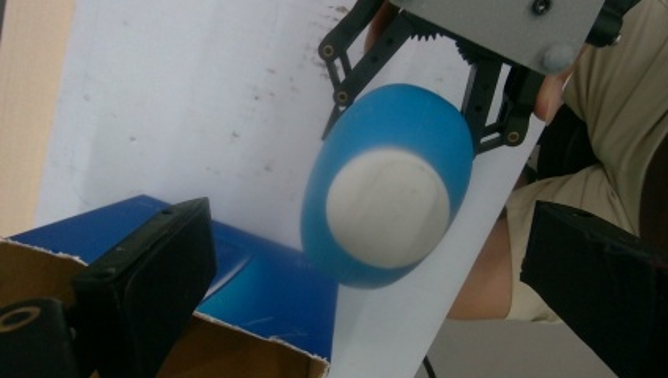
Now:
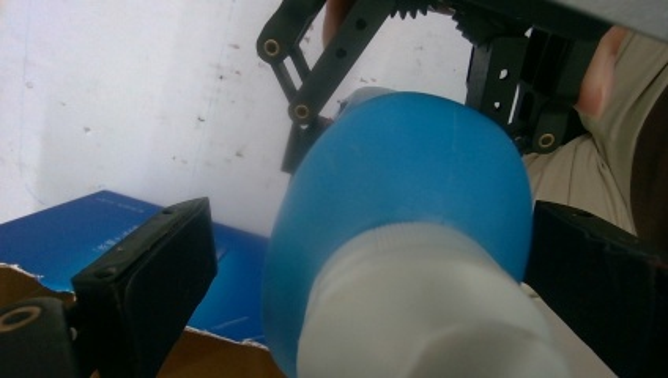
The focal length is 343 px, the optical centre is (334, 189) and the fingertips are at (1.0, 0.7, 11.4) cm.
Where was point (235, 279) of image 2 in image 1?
[261, 282]
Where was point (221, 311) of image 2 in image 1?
[249, 309]
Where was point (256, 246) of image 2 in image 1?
[278, 254]
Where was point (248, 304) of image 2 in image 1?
[272, 305]
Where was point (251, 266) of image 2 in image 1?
[273, 271]
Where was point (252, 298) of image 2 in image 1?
[276, 299]
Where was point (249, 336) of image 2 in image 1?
[275, 333]
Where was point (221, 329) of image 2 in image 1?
[250, 326]
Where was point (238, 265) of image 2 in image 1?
[262, 269]
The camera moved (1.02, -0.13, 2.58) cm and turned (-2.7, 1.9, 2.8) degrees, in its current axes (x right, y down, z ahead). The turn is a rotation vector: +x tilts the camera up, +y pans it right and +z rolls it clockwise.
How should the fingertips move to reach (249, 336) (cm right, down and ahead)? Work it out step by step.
Match in image 1: (275, 333)
Lens distortion: small
With the camera's turn undone = (275, 333) rotated by (2.7, -1.9, -2.8) degrees = (271, 318)
Disparity in x = 271 - 249 = 22 px
Pixels from centre = 271 - 334 = -63 px
Depth = (focal length * move right - pixels from centre * move ahead) / disparity = (343 * 1.02 - (-63) * 2.58) / 22 = (349.86 - (-162.54)) / 22 = 512.4 / 22 = 23.3 cm
Right of the camera = (x - centre x) * depth / focal length = (249 - 334) * 23.3 / 343 = -5.8 cm
Down from the camera = (y - centre y) * depth / focal length = (336 - 189) * 23.3 / 343 = 10.0 cm
From the fingertips = (right, down, depth) - fingertips = (-5.8, 10.0, 23.3) - (1.0, 0.7, 11.4) = (-6.8, 9.3, 11.9) cm
Between the fingers? no
